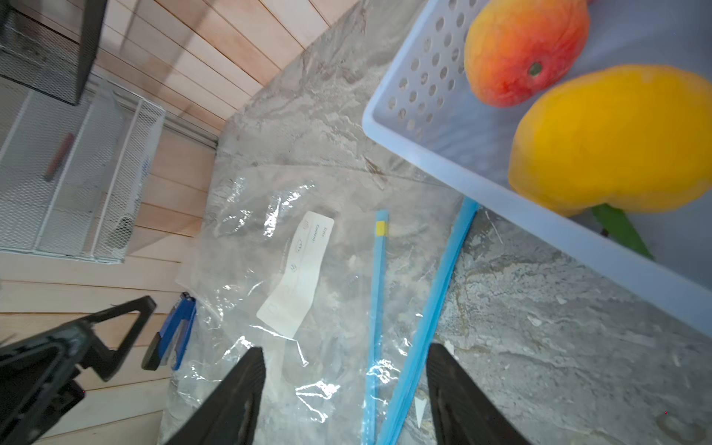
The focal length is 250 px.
If you measured from the camera, would the spot at pixel (359, 302) or the spot at pixel (557, 165) be closer?
[A] the spot at pixel (557, 165)
[B] the spot at pixel (359, 302)
Answer: A
If you measured from the camera, would the spot at pixel (99, 159) or the spot at pixel (141, 264) be closer?
[A] the spot at pixel (141, 264)
[B] the spot at pixel (99, 159)
Answer: B
If you measured from the camera, would the spot at pixel (569, 381) or the spot at pixel (228, 390) be closer?
[A] the spot at pixel (569, 381)
[B] the spot at pixel (228, 390)
Answer: B
How far from the spot at pixel (569, 381) is the spot at pixel (99, 159)?
[A] 0.76 meters
[B] 1.47 meters
Answer: A
If I'm looking through this camera, how far away is the spot at pixel (595, 114)?
[A] 0.11 meters
[B] 0.04 meters
[C] 0.07 meters
[D] 0.18 meters
Answer: A
How far is the spot at pixel (595, 114) away from the spot at pixel (228, 390)?
[A] 0.18 meters
[B] 0.59 meters
[C] 0.10 meters
[D] 0.32 meters
Answer: A
